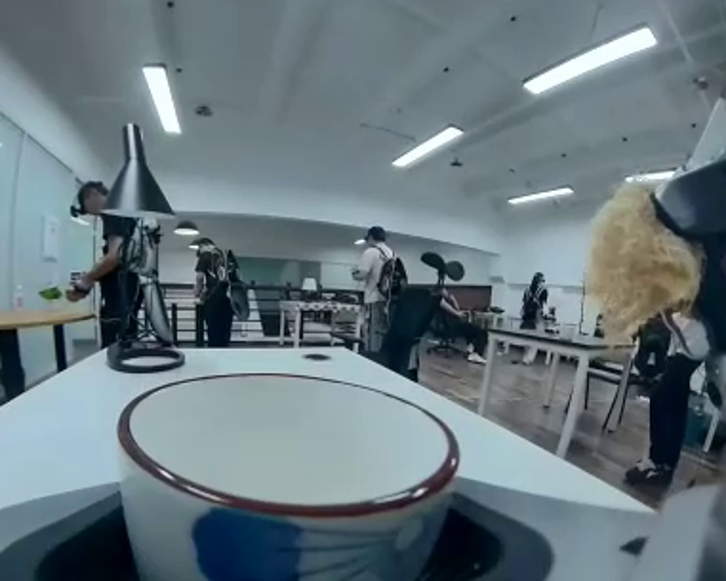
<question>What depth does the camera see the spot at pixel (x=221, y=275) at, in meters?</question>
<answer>Close to 2.974 meters.</answer>
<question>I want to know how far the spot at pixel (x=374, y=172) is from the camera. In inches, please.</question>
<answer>215.9 inches from the camera.</answer>
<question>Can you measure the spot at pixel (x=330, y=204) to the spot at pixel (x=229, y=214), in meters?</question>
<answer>Roughly 1.810 meters.</answer>
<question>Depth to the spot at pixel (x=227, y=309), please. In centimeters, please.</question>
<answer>Its depth is about 314.7 centimeters.</answer>
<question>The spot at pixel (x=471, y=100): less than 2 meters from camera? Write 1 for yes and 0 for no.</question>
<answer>0</answer>
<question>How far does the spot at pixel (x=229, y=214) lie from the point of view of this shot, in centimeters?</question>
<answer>448.6 centimeters.</answer>
